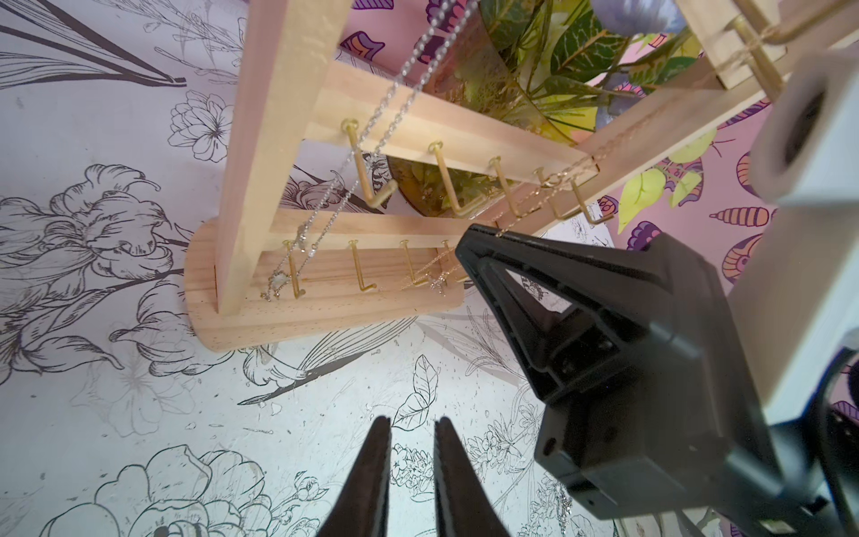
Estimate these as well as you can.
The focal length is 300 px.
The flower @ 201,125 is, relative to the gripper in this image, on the left.
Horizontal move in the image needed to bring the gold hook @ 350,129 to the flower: left.
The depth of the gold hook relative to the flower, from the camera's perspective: closer.
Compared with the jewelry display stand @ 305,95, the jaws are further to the right in the image.
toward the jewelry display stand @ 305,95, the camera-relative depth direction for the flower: closer
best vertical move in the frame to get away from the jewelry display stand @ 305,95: down
